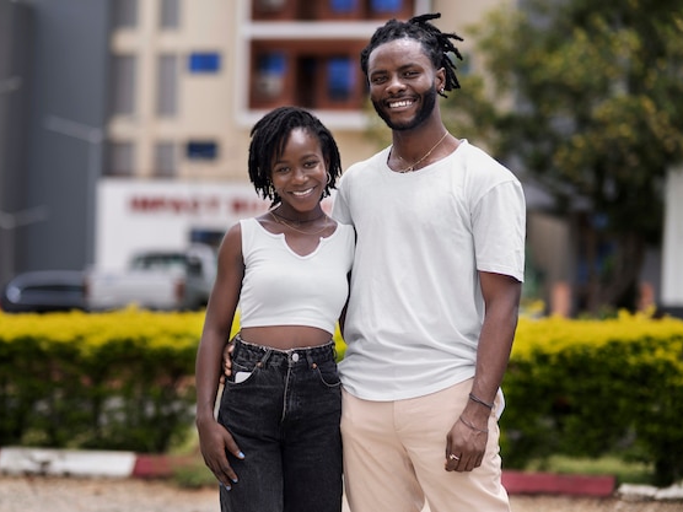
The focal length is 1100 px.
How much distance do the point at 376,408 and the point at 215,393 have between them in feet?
1.68

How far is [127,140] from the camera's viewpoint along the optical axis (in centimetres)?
3302

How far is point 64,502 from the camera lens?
6.90 meters

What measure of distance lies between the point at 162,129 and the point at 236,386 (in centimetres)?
2973

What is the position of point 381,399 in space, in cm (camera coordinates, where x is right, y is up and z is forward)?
(12, -44, 339)

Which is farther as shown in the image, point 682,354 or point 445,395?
point 682,354

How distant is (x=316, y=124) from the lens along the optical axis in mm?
3605

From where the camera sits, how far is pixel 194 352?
7685 millimetres

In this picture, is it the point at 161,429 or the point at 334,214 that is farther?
the point at 161,429

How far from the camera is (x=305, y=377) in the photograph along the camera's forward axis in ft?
11.1

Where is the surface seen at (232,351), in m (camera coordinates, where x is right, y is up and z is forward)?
(-0.34, -0.30, 3.47)

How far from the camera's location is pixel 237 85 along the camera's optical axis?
29763 millimetres

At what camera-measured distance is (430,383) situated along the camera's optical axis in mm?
3340

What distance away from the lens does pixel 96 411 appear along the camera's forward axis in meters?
7.86

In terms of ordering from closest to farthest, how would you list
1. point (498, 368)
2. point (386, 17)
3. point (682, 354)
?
point (498, 368) → point (682, 354) → point (386, 17)

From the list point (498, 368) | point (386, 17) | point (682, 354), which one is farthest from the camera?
point (386, 17)

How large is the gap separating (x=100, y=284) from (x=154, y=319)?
34.2 feet

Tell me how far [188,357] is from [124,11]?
27801 millimetres

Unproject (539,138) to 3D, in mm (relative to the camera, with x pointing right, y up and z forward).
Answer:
(3896, 2316, 21698)

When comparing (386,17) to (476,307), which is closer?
(476,307)

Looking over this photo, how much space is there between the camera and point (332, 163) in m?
3.73

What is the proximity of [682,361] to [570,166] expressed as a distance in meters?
13.6

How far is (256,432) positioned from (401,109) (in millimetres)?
1088
